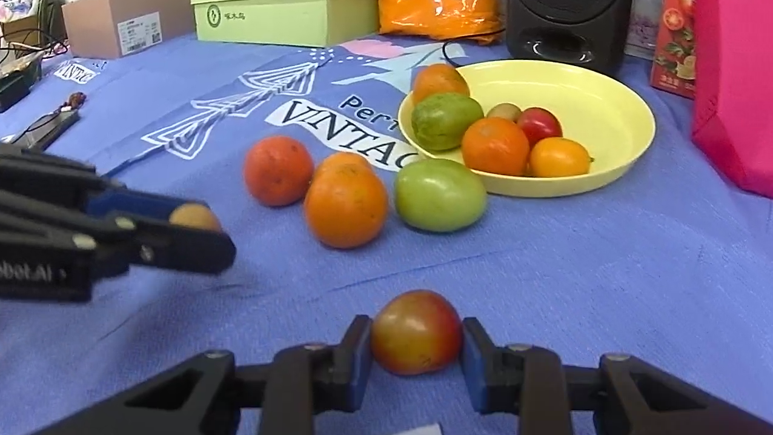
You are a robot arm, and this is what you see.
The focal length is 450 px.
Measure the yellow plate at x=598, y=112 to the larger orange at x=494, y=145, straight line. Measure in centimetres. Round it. About 14 centimetres
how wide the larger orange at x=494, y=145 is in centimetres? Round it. About 4 centimetres
